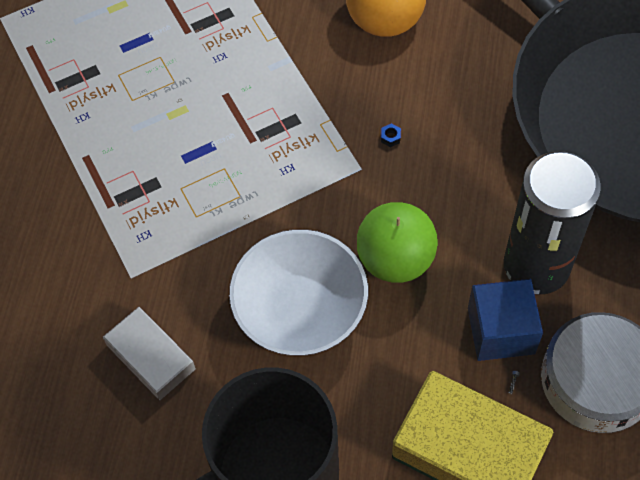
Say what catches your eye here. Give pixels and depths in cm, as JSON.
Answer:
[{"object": "nut", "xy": [390, 130], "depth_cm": 98.7}, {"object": "bowl", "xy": [298, 292], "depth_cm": 92.0}]

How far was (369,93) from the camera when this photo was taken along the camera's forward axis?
1.010 meters

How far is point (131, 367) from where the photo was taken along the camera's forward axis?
2.892ft

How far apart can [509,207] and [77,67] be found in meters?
0.396

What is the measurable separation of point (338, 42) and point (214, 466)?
43.3cm

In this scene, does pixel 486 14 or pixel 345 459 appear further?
pixel 486 14

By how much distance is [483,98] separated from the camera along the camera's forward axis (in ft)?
3.295

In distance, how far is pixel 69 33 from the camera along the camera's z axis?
1048 mm

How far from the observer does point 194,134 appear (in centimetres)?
99.5

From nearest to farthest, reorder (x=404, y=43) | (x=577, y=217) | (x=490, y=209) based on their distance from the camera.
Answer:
(x=577, y=217) < (x=490, y=209) < (x=404, y=43)

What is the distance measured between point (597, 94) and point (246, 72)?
0.993 feet

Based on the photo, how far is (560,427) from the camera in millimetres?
867

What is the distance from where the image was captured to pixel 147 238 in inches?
37.40

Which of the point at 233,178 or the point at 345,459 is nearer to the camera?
the point at 345,459

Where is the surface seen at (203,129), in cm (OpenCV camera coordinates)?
(-9.9, -9.4, 99.7)

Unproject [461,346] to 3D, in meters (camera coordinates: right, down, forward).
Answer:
(0.109, 0.082, 0.899)

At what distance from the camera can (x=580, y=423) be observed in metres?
0.854

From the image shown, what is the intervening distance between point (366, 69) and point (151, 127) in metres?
0.193
